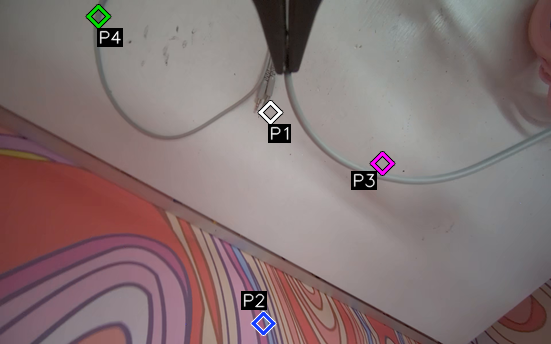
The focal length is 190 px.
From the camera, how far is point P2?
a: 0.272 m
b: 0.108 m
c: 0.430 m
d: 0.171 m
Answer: a
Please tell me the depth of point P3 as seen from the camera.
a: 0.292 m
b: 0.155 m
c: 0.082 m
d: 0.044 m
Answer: a
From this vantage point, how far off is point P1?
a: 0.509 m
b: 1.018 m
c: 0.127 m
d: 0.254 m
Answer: d
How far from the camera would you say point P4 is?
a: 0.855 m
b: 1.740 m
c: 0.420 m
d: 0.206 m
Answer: d
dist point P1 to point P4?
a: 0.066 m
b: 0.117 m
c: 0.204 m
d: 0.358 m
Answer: c
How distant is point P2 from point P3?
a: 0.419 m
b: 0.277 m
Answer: b
